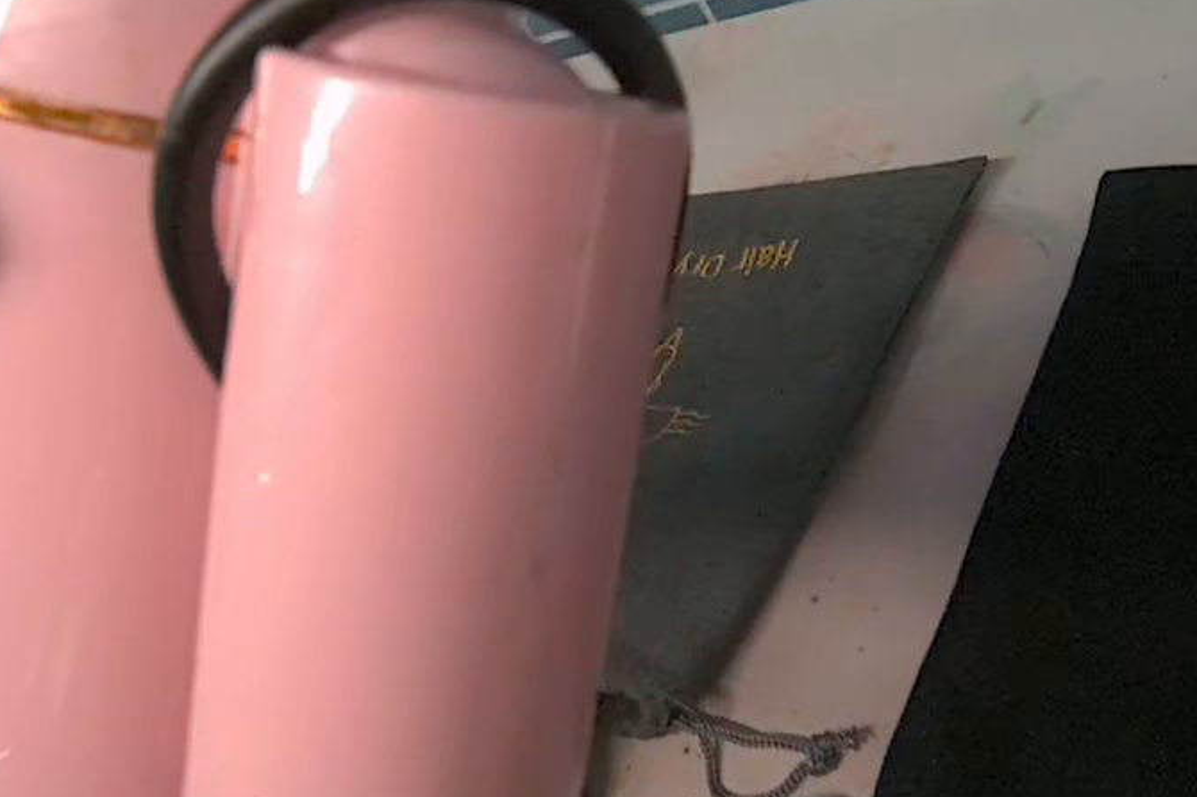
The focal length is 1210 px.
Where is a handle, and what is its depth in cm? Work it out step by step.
Location: (397, 565)
Edges: (201, 599), (605, 664)
Size in the image = √((605 - 201)² + (664 - 599)²) = 409 px
Physical size ≈ 3.1 cm
Distance from the camera = focal length × physical size / size in the image = 1210 × 3.1 / 409 = 9.2 cm
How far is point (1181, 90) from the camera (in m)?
0.452
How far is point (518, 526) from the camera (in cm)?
8.5
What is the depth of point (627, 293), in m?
0.086
